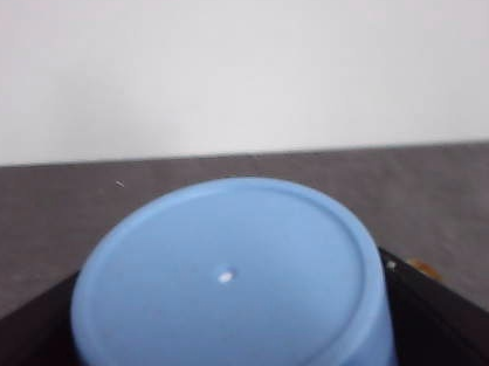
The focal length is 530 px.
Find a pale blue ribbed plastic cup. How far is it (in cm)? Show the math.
Pixel: (232, 312)
Opposite edges: (71, 309), (387, 309)
Size in the image = 387 - 71 = 316 px
True size: about 5.5 cm
Depth = focal length * true size / size in the image = 530 * 5.5 / 316 = 9.2 cm
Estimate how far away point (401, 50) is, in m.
0.782
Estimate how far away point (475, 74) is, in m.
0.839
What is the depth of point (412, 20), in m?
0.757
